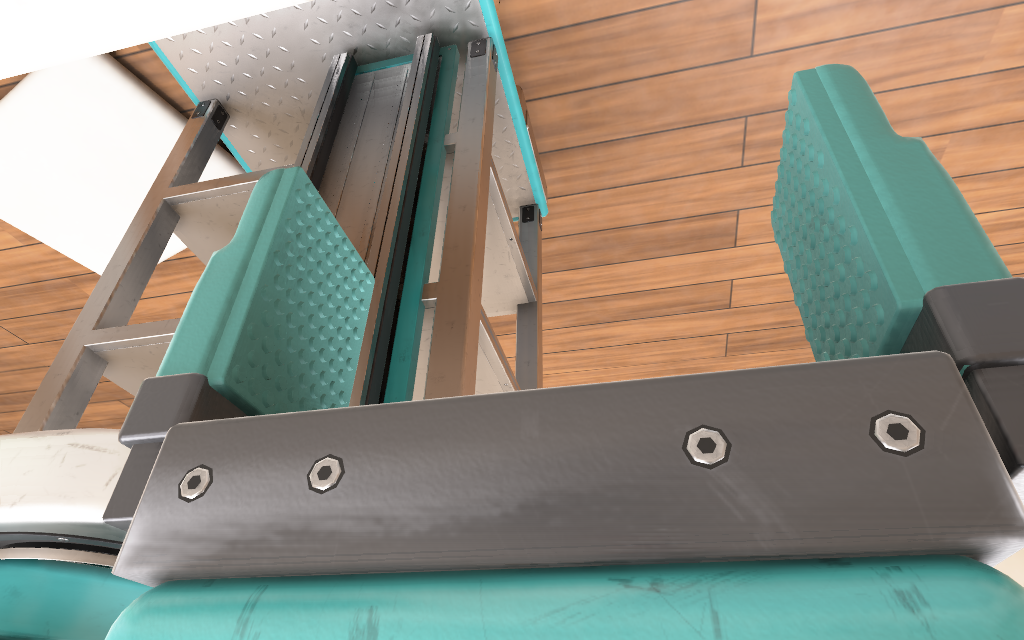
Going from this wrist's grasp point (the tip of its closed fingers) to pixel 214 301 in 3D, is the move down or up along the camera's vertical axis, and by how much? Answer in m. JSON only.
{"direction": "down", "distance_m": 0.024}

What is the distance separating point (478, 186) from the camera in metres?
0.72

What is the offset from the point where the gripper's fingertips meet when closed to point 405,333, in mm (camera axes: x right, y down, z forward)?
(-116, 41, 479)

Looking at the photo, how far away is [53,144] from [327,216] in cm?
146.1

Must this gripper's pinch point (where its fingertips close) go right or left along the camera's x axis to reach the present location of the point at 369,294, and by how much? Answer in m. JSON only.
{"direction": "left", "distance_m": 0.042}

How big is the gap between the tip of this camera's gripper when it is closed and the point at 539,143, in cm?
118.0

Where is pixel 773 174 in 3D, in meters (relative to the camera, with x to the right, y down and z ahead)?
(0.574, -0.319, 1.307)

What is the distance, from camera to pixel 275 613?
0.202ft

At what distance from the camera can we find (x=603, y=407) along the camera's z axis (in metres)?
0.07

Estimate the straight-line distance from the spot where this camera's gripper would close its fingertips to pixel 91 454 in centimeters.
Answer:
29.7

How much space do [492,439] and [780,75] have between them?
4.127 feet

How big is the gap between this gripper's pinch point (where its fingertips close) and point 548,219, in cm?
132.6

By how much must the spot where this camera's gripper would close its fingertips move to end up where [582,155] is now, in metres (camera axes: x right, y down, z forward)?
(0.144, -0.326, 1.150)

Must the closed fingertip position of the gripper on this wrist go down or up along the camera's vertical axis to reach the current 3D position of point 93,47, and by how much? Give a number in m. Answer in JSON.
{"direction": "up", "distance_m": 0.110}

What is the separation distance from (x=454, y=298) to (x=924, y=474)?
0.58m

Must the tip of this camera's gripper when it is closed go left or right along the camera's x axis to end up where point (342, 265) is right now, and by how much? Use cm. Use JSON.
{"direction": "left", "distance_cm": 4.6}

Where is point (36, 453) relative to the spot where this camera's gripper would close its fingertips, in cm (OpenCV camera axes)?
(-25.1, 9.6, 17.8)

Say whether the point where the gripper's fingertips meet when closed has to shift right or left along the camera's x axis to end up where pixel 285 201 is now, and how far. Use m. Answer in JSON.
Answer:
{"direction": "left", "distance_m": 0.051}

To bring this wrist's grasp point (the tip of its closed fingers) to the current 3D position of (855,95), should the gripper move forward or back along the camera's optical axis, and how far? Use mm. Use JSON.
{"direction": "back", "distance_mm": 33}

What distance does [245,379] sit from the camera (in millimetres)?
97
